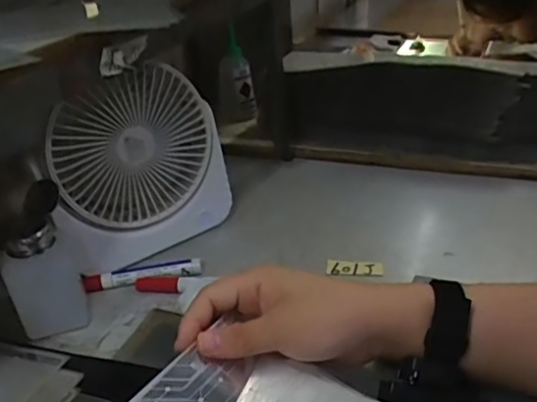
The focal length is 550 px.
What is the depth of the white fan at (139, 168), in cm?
55.9
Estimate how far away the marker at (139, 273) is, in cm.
55.0
